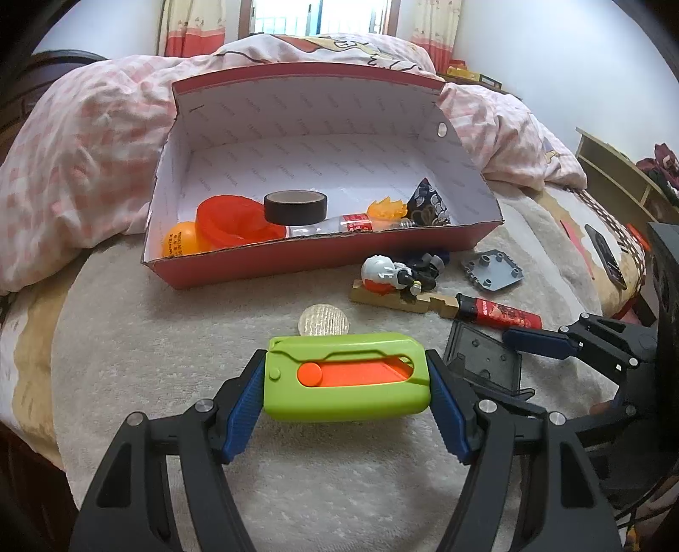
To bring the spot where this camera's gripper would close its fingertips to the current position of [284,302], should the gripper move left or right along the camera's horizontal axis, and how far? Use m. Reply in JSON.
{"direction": "left", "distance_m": 0.041}

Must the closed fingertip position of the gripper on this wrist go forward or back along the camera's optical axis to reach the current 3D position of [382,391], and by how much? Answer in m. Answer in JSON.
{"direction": "back", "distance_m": 0.031}

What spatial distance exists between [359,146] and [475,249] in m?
0.166

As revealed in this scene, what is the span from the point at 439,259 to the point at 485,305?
0.050 metres

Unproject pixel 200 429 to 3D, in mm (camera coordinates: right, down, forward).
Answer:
(-44, 44, 61)

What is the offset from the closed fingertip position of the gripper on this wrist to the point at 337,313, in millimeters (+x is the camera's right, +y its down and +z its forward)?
(-5, -17, 27)

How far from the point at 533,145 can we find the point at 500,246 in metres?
0.332

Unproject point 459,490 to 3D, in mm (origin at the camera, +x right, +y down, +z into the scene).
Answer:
(61, 110, 97)

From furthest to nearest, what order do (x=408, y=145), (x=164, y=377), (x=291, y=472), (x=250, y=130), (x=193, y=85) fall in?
(x=408, y=145)
(x=250, y=130)
(x=193, y=85)
(x=164, y=377)
(x=291, y=472)

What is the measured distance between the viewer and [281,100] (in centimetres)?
20.4

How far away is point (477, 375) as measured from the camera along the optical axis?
145 millimetres

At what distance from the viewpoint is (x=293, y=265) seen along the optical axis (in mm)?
182

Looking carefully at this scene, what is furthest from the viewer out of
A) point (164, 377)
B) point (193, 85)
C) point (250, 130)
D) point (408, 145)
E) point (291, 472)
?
point (408, 145)

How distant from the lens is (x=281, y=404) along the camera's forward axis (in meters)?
0.095

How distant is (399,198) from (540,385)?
0.684 feet

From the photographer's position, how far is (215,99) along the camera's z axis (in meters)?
0.177

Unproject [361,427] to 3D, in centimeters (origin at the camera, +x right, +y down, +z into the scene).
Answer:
(0.9, 7.6, 12.3)

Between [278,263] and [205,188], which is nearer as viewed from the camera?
[278,263]

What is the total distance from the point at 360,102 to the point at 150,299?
10.76 inches

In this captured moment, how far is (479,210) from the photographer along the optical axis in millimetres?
219

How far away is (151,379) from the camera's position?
0.122 meters

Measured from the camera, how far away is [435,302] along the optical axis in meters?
0.177

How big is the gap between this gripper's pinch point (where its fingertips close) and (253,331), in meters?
0.064

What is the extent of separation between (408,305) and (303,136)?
0.699ft

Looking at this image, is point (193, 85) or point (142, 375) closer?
point (142, 375)

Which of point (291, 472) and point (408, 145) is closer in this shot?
point (291, 472)

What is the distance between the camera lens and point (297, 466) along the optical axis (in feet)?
0.346
